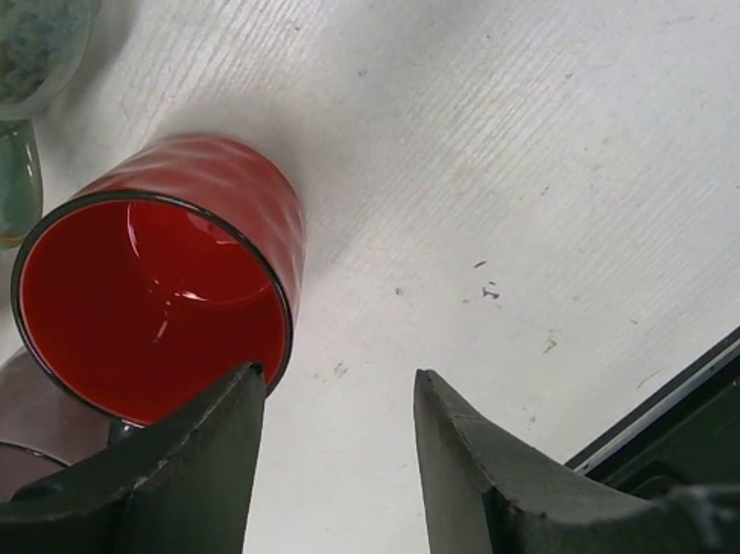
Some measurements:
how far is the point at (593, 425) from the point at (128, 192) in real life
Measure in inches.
It comes to 10.2 inches.
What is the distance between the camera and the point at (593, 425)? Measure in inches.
About 12.4 inches from the camera.
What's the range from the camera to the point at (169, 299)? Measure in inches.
It's about 10.5 inches away.
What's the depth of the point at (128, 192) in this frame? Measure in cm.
It's about 16.6 centimetres away.
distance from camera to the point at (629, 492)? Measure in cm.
About 32.7 centimetres.
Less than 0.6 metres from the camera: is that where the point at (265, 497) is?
yep
